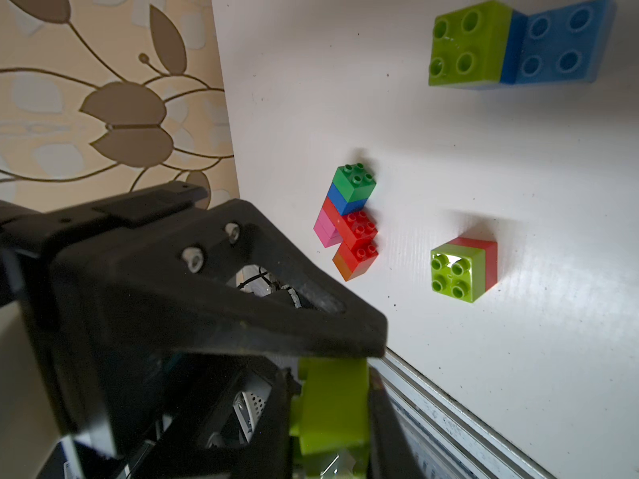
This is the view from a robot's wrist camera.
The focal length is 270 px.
range to the surface at <604, 170> (inches) = 5.5
the surface at <389, 209> vs the surface at <264, 301> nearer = surface at <264, 301>
the surface at <485, 221> range from camera (inches) = 7.6
the surface at <417, 96> camera distance (inches) = 8.3
measured depth of the surface at <371, 373> (inches) = 3.6
sensor-to-surface at <602, 198> distance (inches) = 5.6
